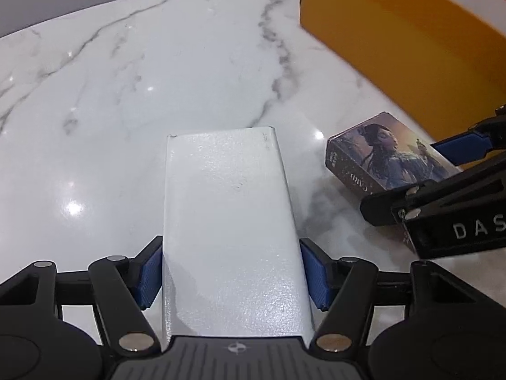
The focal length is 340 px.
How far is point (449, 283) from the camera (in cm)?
7.6
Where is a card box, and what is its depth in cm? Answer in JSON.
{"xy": [384, 155], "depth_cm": 16.8}
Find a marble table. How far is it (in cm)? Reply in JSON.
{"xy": [100, 110], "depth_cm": 25.8}
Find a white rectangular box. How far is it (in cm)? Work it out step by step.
Pixel: (231, 223)
Edge pixels: (163, 235), (297, 235)
Size in the image = 297 - 163 = 134 px
Physical size ≈ 5.2 cm
Depth = focal length * physical size / size in the image = 340 * 5.2 / 134 = 13.2 cm
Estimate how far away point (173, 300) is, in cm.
11.0
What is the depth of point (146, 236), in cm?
18.8
